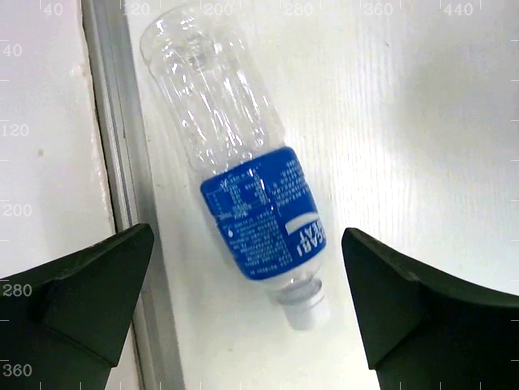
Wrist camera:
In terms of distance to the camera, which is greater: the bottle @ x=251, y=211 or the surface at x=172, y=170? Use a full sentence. Of the bottle @ x=251, y=211 and the surface at x=172, y=170, the more distant from the viewpoint is the surface at x=172, y=170.
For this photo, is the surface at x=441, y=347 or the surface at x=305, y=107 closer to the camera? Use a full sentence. Looking at the surface at x=441, y=347 and the surface at x=305, y=107, the camera sits closer to the surface at x=441, y=347.
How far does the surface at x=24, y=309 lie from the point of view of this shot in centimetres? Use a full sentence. Along the camera's viewing axis, the surface at x=24, y=309 is 6.9 centimetres out.
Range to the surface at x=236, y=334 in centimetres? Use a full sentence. The depth of the surface at x=236, y=334 is 25.2 centimetres.
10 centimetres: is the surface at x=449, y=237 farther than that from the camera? Yep
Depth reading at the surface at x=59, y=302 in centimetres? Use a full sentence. The camera is separated from the surface at x=59, y=302 by 8.1 centimetres.
